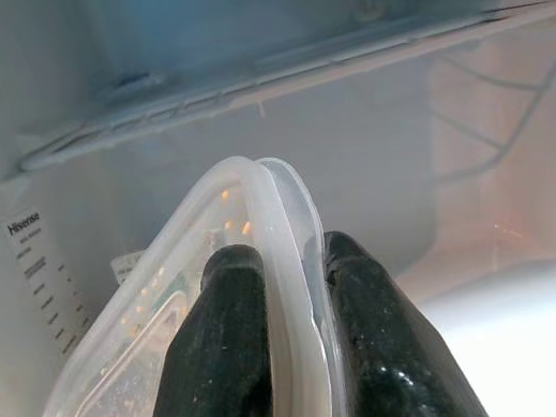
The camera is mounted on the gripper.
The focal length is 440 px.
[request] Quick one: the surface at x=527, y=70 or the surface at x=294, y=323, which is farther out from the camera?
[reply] The surface at x=527, y=70 is the farther one.
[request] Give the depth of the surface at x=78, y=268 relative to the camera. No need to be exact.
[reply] Looks like 31 cm.
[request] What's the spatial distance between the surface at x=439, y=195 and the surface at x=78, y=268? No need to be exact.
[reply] Just about 30 cm.
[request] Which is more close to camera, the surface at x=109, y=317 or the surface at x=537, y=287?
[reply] Should be the surface at x=109, y=317.
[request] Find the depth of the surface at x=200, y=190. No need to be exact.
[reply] It's roughly 15 cm from the lens.
